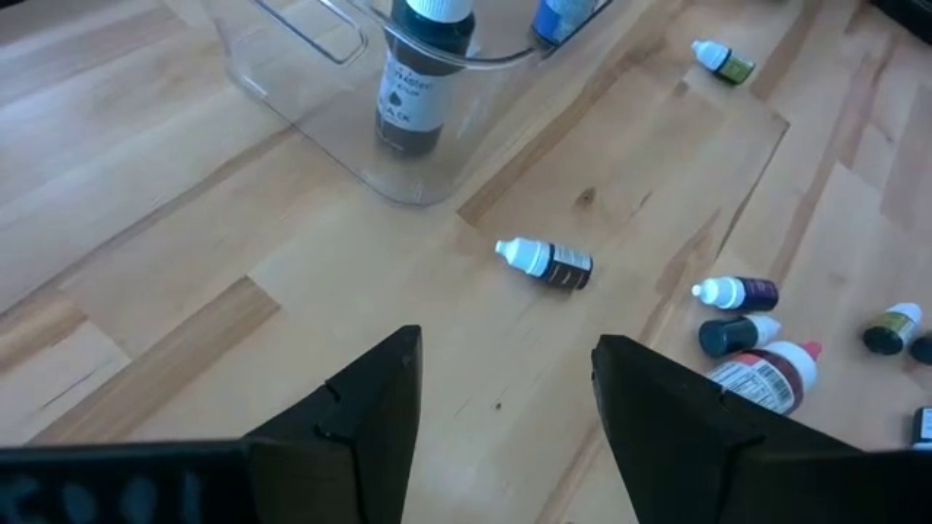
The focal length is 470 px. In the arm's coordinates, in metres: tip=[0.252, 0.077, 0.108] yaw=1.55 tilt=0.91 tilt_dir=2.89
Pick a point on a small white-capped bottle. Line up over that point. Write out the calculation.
Small white-capped bottle: at (546, 262)
Going straight down, the gripper lands at: (421, 434)
Error right in the image ~ 0.053 m
Error up in the image ~ 0.081 m
Image right, in the arm's axes = (cos(yaw), sin(yaw)) = (cos(1.55), sin(1.55)) = (0.021, 1.000)
Image up, in the arm's axes = (-sin(yaw), cos(yaw)) = (-1.000, 0.021)
Move = error right * image right + error up * image up = 0.053 * (0.021, 1.000) + 0.081 * (-1.000, 0.021) = (-0.080, 0.055) m
Target = tip + move = (0.252, 0.077) + (-0.080, 0.055) = (0.172, 0.132) m
Distance to move = sqrt((-0.080)**2 + 0.055**2) = 0.097 m
Already lined up (within 0.02 m)? 0.097 >= 0.02, so no
